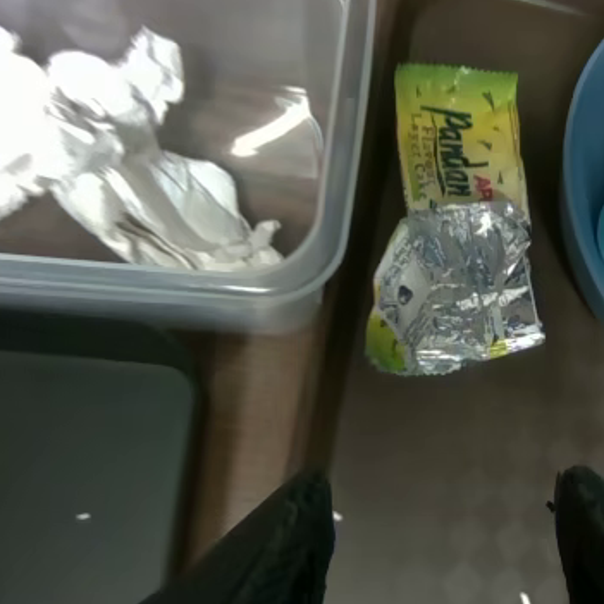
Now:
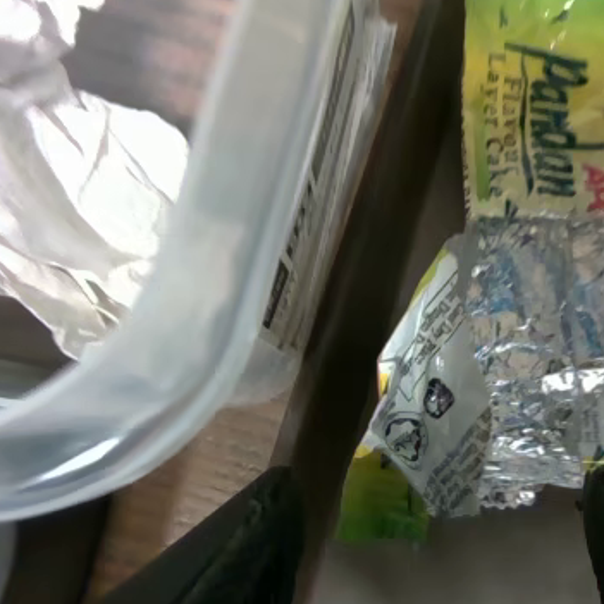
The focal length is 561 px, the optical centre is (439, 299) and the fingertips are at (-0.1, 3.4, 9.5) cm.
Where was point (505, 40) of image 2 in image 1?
[420, 105]
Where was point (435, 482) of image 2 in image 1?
[406, 335]
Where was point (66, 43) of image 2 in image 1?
[159, 124]
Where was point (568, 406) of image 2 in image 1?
[476, 316]
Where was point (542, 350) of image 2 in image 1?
[459, 286]
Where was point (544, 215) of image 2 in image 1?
[453, 207]
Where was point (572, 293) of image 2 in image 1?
[473, 252]
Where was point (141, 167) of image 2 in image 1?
[211, 194]
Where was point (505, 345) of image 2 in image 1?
[436, 285]
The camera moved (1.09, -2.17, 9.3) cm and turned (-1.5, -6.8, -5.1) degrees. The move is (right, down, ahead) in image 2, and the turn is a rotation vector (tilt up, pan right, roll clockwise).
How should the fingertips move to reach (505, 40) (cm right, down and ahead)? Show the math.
In image 1: (420, 105)
Lens distortion: small
Without the rotation = (420, 105) rotated by (1.5, 6.8, 5.1) degrees = (505, 89)
Disparity in y = 89 − 40 = 49 px
Pixels from centre = 89 − 299 = -210 px
Depth = (focal length × move down − pixels from centre × move ahead) ÷ disparity = (561 × (-2.17) − (-210) × 9.3) ÷ 49 = (-1217.37 − (-1953)) ÷ 49 = 735.63 ÷ 49 = 15.0 cm
Right of the camera = (x − centre x) × depth ÷ focal length = (505 − 439) × 15.0 ÷ 561 = 1.8 cm
Down from the camera = (y − centre y) × depth ÷ focal length = (40 − 299) × 15.0 ÷ 561 = -6.9 cm
Offset = (right, down, depth) − fingertips = (1.8, -6.9, 15.0) − (-0.1, 3.4, 9.5) = (1.9, -10.3, 5.5) cm
Is that point where the fingertips would close? no
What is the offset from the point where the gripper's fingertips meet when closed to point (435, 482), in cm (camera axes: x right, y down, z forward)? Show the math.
In image 1: (406, 335)
Lens distortion: small
Without the rotation = (406, 335) rotated by (1.5, 6.8, 5.1) degrees = (470, 320)
Disparity in y = 320 − 482 = -162 px
Pixels from centre = 320 − 299 = 21 px
Depth = (focal length × move down − pixels from centre × move ahead) ÷ disparity = (561 × (-2.17) − 21 × 9.3) ÷ (-162) = (-1217.37 − 195.3) ÷ (-162) = -1412.67 ÷ (-162) = 8.7 cm
Right of the camera = (x − centre x) × depth ÷ focal length = (435 − 439) × 8.7 ÷ 561 = -0.1 cm
Down from the camera = (y − centre y) × depth ÷ focal length = (482 − 299) × 8.7 ÷ 561 = 2.8 cm
Offset = (right, down, depth) − fingertips = (-0.1, 2.8, 8.7) − (-0.1, 3.4, 9.5) = (0.0, -0.6, -0.8) cm
Is that point where the fingertips would close? yes
